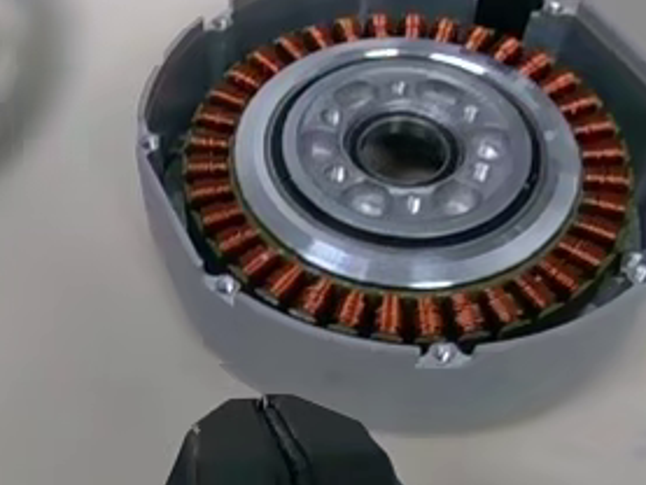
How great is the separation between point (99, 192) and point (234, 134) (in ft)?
0.125

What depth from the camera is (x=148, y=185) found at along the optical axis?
16.0 centimetres

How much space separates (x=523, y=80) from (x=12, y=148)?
10.4 centimetres

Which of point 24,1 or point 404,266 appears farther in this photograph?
point 24,1

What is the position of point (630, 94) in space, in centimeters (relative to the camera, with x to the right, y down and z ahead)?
(5.2, -2.5, 17.8)

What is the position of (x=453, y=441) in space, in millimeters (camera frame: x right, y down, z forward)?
(21, 34, 160)

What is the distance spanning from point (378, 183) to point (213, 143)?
0.098 feet

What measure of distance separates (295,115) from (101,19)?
0.251ft

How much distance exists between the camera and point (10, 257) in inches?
7.06

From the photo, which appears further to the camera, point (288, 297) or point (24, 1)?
point (24, 1)

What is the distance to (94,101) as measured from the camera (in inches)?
8.11

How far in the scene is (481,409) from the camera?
0.531 feet

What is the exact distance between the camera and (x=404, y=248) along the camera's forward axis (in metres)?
0.155

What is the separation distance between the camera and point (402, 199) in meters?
0.160

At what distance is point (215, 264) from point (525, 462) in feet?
0.199

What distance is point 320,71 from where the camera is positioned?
178 millimetres

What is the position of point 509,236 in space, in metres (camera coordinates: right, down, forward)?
(0.029, -0.001, 0.158)

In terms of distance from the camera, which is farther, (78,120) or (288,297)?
(78,120)

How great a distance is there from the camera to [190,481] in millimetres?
75

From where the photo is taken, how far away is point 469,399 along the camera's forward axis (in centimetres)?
15.9
